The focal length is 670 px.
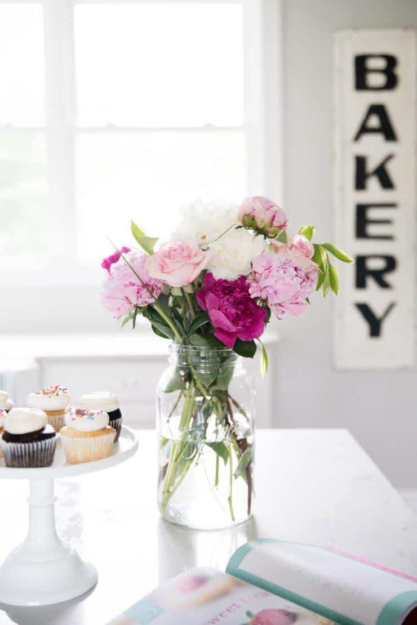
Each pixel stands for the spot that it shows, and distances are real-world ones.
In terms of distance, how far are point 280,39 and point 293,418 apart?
1.62 m

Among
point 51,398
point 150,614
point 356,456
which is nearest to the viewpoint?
point 150,614

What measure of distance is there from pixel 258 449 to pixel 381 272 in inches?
65.3

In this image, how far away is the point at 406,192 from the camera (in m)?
2.87

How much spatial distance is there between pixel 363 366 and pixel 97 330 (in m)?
1.19

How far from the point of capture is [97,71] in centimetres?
301

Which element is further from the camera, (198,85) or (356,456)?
(198,85)

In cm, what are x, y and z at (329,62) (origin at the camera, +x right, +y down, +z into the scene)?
(51, -106, 283)

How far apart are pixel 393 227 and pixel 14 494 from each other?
2126 mm

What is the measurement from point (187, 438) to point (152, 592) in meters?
0.28

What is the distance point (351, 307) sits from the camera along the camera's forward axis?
292 cm

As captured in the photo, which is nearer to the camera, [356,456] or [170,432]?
[170,432]

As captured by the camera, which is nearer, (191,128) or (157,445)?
(157,445)

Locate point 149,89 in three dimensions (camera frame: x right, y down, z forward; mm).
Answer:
(-266, -1006, 3031)

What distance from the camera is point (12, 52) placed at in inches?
119

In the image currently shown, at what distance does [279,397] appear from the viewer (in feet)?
9.75

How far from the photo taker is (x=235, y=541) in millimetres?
1000

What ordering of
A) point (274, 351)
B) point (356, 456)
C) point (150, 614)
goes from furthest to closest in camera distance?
1. point (274, 351)
2. point (356, 456)
3. point (150, 614)

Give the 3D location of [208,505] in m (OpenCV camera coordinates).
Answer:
(0.00, 0.29, 1.02)

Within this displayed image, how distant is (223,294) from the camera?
0.91 meters

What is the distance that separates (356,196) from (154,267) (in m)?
2.12

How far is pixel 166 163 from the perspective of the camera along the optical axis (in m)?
3.06

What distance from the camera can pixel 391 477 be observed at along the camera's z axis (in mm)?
3014
